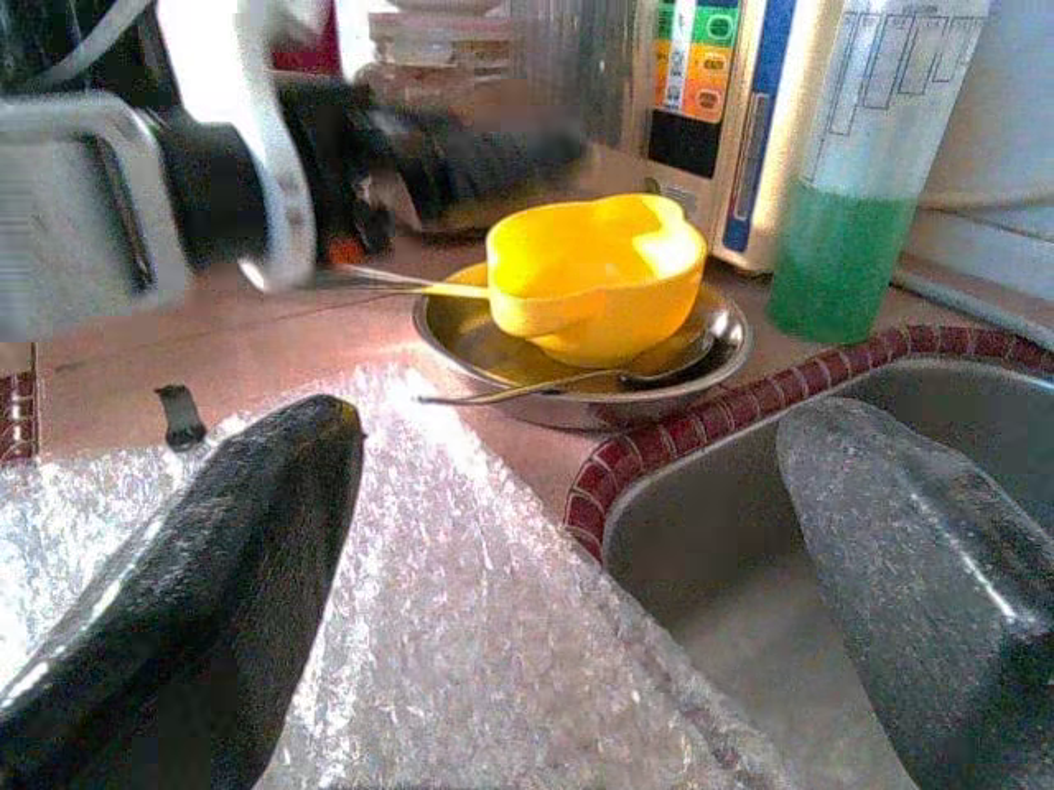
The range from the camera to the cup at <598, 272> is 372 mm.
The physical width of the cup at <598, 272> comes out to 99 mm.
